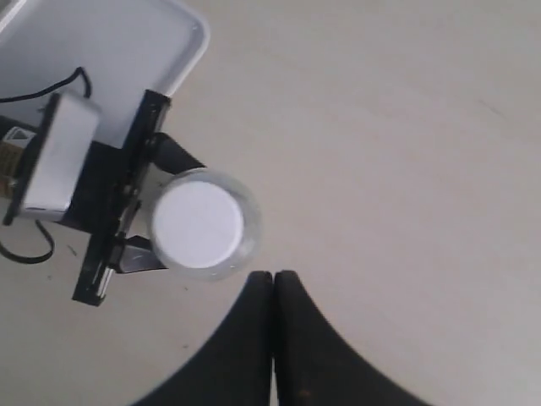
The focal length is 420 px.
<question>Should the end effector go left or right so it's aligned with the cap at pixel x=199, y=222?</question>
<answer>Confirmed: left.</answer>
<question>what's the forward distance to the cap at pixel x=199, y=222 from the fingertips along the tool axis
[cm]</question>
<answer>7.2 cm ahead.</answer>
